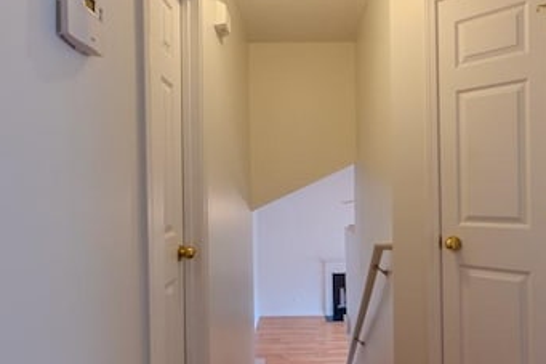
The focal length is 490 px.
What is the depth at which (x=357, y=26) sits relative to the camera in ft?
12.1

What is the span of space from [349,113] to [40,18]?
11.1 ft

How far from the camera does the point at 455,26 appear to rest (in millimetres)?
2124

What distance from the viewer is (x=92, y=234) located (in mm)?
1058

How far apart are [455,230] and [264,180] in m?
2.11

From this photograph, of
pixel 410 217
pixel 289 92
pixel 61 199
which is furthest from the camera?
pixel 289 92

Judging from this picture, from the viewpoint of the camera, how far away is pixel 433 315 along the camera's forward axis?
2.18 meters

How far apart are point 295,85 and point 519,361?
274 cm

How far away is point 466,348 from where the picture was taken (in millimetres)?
2089

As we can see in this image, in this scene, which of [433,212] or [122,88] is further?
[433,212]

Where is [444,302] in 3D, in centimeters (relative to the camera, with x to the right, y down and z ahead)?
(79, 55, 216)

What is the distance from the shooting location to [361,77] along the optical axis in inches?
147

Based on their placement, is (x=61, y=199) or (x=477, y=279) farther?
(x=477, y=279)

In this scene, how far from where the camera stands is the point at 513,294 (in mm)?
1933

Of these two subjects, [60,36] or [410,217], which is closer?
[60,36]

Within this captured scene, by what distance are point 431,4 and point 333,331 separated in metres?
5.84

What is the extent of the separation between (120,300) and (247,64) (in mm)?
3021

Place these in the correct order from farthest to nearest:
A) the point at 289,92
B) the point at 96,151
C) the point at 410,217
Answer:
the point at 289,92, the point at 410,217, the point at 96,151

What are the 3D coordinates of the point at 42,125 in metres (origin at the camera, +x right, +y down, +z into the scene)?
(-0.39, -0.09, 0.86)

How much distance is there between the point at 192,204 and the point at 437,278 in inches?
45.3

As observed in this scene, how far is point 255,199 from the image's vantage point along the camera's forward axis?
4.01 meters

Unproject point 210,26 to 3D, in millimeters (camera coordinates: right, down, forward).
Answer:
(-293, -748, 2395)

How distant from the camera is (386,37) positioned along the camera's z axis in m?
2.59
